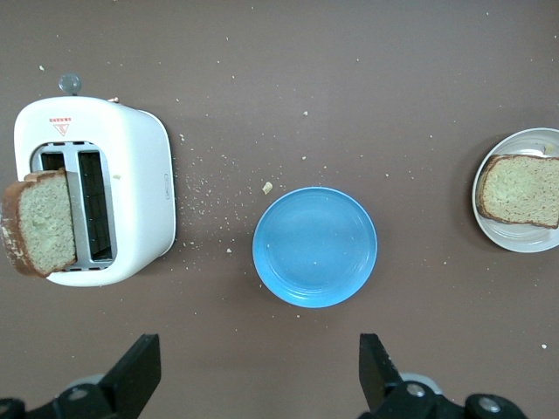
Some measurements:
the toaster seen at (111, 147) left/right of gripper: left
the blue plate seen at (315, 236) left/right of gripper: right
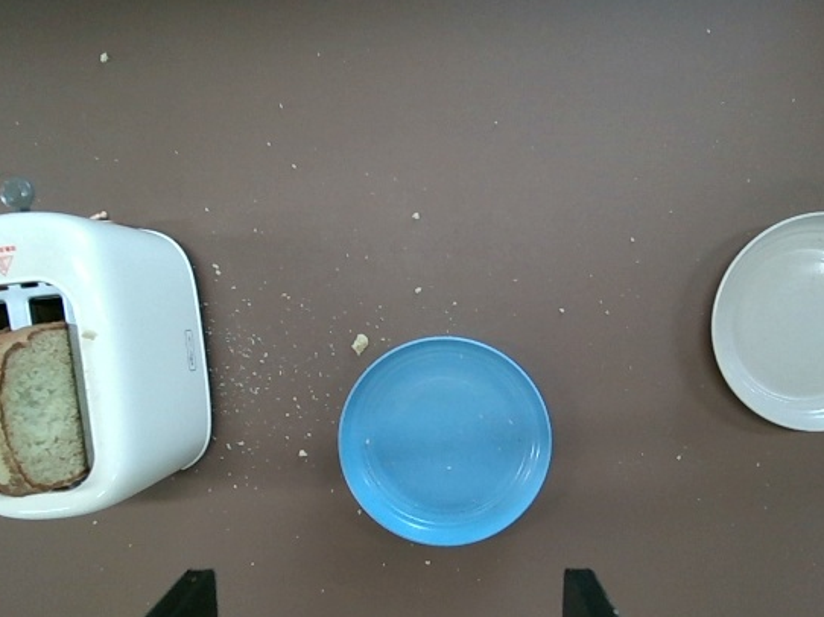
the blue plate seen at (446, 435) left/right of gripper: right
the slice seen at (26, 424) left/right of gripper: left
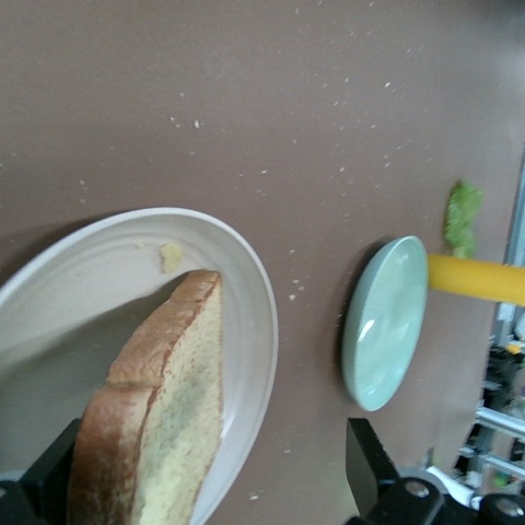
the slice left/right of gripper: left
the blue plate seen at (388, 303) left/right of gripper: right
